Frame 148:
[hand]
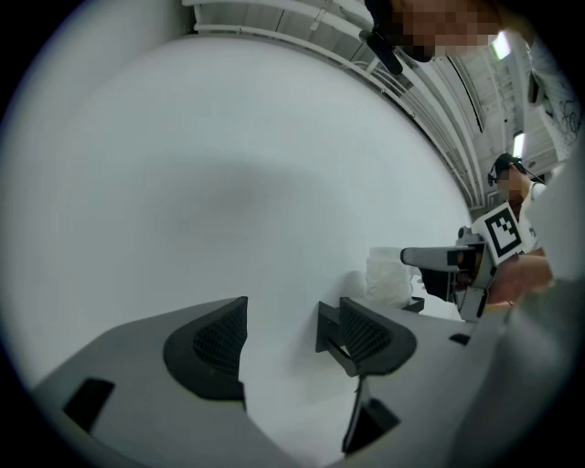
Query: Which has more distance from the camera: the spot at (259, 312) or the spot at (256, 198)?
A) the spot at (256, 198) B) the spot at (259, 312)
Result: A)
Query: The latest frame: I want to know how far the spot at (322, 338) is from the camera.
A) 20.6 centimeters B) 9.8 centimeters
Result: A)
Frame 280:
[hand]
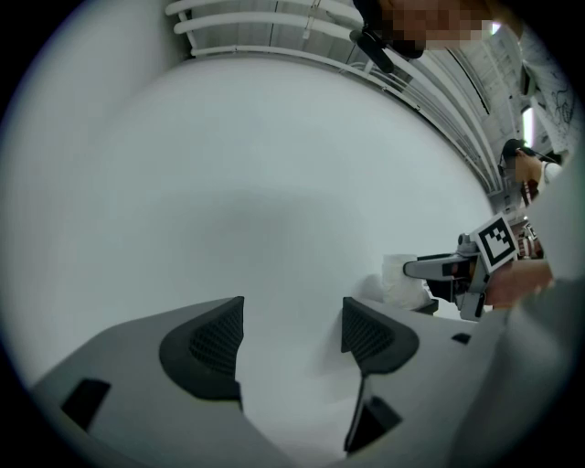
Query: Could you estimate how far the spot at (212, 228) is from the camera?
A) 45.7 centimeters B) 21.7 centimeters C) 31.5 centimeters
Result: B)
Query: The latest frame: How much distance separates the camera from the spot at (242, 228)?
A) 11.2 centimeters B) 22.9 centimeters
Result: B)
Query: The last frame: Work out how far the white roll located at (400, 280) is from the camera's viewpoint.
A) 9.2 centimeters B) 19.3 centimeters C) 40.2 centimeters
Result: B)
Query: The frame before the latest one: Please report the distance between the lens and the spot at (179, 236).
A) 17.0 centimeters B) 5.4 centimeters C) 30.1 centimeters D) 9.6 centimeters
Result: A)
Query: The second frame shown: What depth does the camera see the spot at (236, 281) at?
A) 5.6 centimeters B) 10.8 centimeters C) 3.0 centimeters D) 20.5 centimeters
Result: D)
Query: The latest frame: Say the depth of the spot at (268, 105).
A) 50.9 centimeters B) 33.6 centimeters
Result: B)
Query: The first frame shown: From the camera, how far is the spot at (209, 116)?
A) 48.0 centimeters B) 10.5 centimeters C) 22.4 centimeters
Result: C)
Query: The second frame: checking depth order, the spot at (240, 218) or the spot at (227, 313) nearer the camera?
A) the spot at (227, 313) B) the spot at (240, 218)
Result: A)
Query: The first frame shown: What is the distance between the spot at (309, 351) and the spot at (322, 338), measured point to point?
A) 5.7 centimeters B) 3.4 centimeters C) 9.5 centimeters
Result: B)
